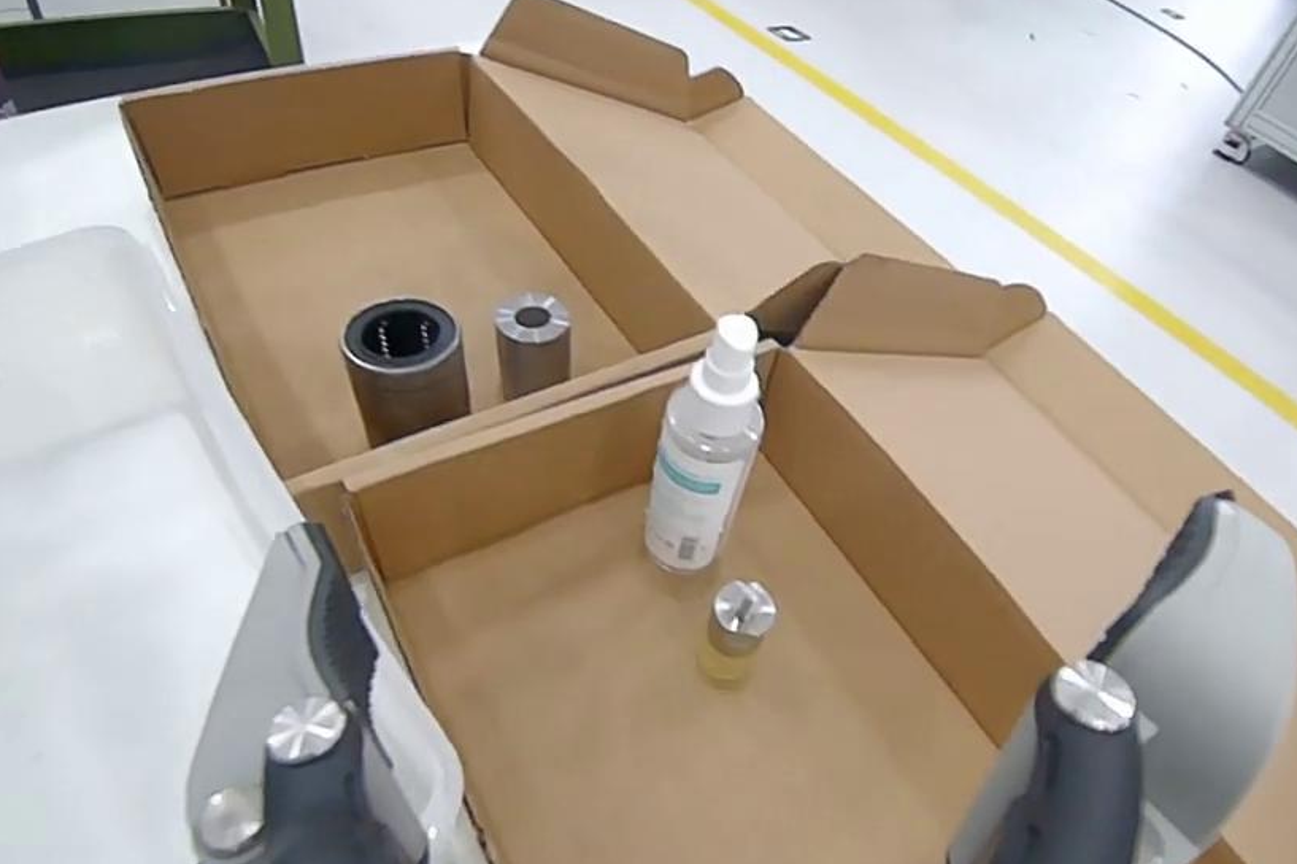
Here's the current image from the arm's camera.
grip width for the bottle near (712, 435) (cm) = 4
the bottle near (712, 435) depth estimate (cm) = 30
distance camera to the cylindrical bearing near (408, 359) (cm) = 33
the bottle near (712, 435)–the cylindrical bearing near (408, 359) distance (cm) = 14
